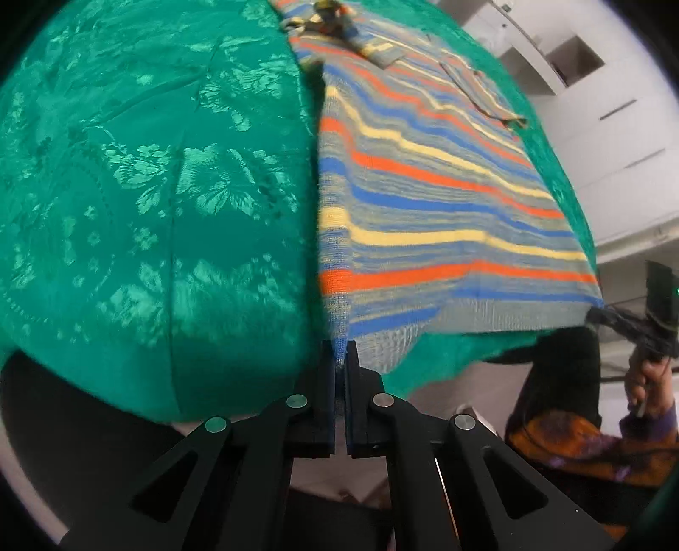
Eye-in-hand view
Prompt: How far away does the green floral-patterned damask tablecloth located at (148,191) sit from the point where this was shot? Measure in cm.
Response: 10.3 cm

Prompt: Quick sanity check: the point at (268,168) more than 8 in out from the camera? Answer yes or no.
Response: No

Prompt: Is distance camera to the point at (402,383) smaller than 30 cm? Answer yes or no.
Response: Yes

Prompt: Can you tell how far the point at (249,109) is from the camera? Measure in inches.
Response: 5.3 in

